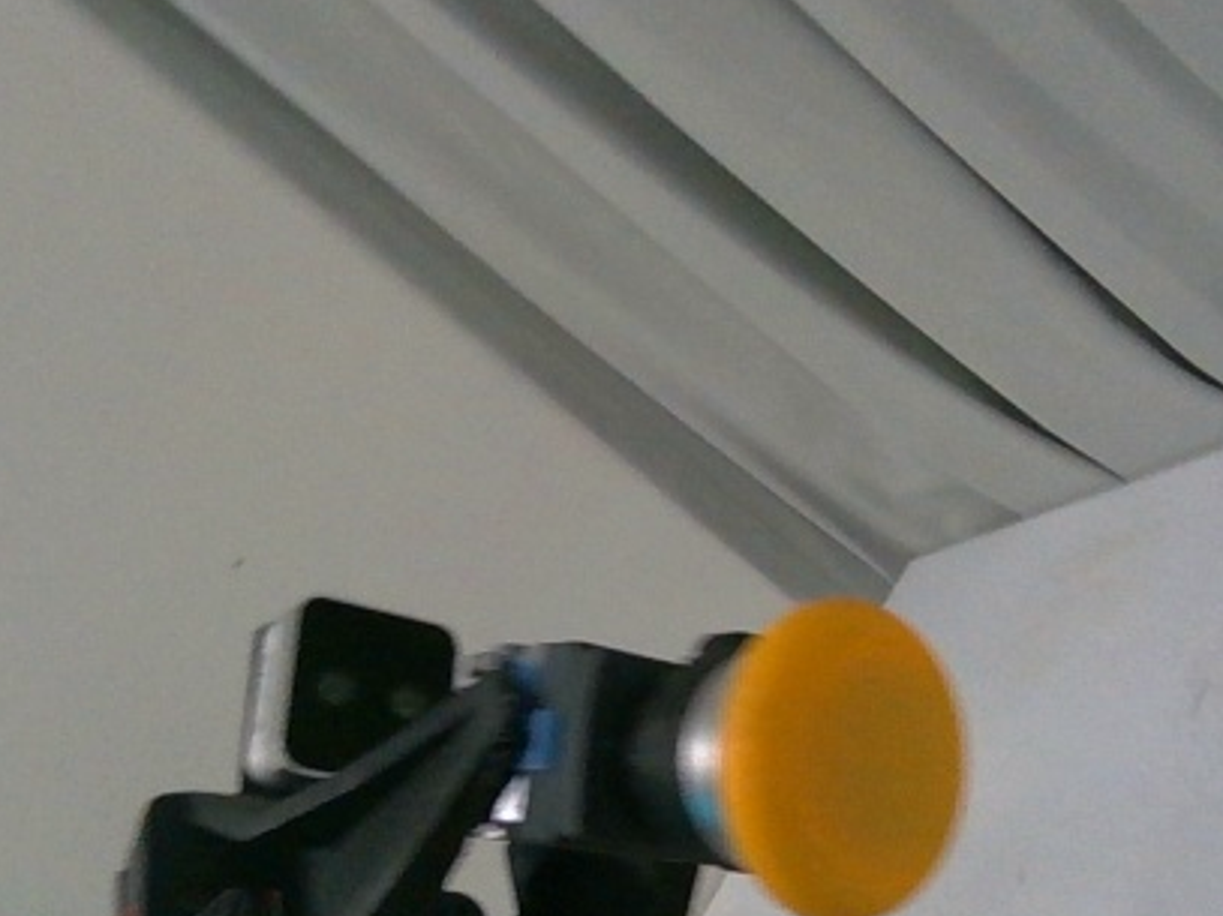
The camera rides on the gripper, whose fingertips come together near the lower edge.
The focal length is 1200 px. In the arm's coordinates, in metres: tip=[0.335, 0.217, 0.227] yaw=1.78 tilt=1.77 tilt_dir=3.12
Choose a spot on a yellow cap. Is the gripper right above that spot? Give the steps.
Yellow cap: at (836, 719)
Where the gripper would land: below the picture
Offset right in the picture ≈ 0.015 m
Offset up in the picture ≈ 0.033 m
Picture right, in the arm's axes = (cos(yaw), sin(yaw)) = (cos(1.78), sin(1.78)) = (-0.208, 0.978)
Picture up, in the arm's axes = (-sin(yaw), cos(yaw)) = (-0.978, -0.208)
Move = offset right × picture right + offset up × picture up = 0.015 × (-0.208, 0.978) + 0.033 × (-0.978, -0.208) = (-0.035, 0.008) m
New position = tip + move = (0.335, 0.217) + (-0.035, 0.008) = (0.300, 0.225) m
Distance to move = √((-0.035)² + 0.008²) = 0.036 m
Lined up (within 0.02 m)? 0.036 ≥ 0.02, so no
